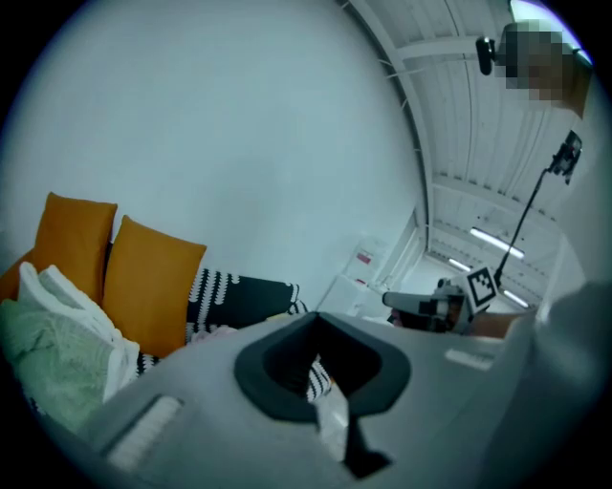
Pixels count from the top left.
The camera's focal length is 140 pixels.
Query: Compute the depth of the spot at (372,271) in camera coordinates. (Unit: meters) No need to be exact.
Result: 1.31
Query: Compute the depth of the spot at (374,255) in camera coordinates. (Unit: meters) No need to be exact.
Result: 1.28
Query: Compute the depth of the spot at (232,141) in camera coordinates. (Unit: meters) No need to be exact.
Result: 0.54
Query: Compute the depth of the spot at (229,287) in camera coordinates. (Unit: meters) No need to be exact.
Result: 0.75
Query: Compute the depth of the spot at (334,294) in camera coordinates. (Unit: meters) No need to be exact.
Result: 1.40
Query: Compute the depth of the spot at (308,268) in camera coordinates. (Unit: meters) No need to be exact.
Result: 1.18
